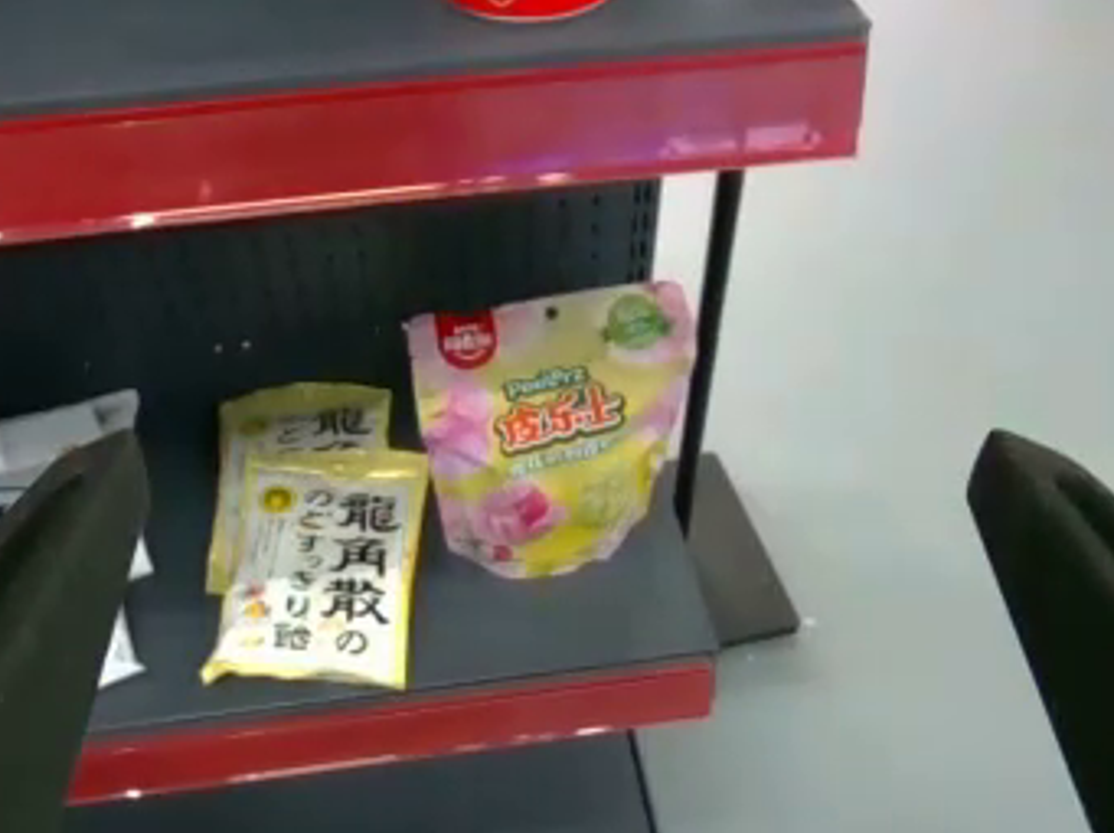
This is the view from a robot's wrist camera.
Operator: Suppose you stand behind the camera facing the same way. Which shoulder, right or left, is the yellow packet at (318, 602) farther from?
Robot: Right
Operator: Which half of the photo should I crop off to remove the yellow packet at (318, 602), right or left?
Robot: Left
